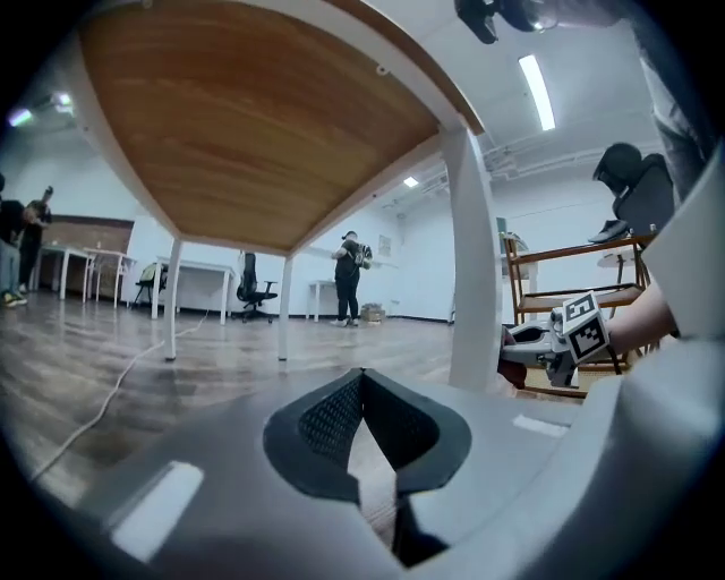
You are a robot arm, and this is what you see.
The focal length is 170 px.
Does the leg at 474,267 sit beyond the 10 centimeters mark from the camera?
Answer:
yep
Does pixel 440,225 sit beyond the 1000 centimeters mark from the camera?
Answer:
nope
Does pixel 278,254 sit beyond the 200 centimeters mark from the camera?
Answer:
nope
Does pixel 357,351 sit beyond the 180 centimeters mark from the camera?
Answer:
nope
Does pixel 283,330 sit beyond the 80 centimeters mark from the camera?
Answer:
yep
